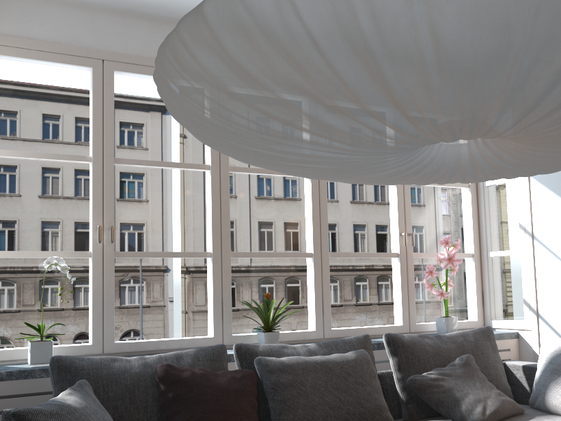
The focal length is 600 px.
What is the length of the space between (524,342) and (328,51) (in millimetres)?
3726

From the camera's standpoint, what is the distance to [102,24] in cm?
352

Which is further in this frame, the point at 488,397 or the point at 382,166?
the point at 488,397

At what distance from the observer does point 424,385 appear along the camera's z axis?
3161 millimetres

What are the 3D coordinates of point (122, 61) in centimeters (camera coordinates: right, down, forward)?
(-90, -85, 353)

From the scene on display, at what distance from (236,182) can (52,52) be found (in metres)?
51.7

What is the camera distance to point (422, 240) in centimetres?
5203

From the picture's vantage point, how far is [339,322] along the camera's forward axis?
170 ft

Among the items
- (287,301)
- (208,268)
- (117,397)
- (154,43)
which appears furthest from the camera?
(287,301)

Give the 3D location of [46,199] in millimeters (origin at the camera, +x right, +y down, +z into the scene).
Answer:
(-21657, -1016, 56415)

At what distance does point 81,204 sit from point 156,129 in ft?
32.4

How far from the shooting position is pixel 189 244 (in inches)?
2143

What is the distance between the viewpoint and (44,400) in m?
2.83

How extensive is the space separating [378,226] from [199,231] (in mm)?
16057

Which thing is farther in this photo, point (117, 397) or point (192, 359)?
point (192, 359)

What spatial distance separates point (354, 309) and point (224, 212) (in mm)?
49351

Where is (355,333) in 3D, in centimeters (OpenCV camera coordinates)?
(50, 81, 397)

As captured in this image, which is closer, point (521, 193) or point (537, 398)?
point (537, 398)

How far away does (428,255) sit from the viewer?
4328 millimetres

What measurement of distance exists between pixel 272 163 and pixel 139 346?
7.03 feet

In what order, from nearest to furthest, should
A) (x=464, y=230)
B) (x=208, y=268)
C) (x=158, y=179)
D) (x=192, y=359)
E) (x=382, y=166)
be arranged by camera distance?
(x=382, y=166)
(x=192, y=359)
(x=464, y=230)
(x=208, y=268)
(x=158, y=179)

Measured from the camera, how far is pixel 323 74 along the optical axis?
3.37 feet

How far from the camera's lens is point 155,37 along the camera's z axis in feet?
12.0
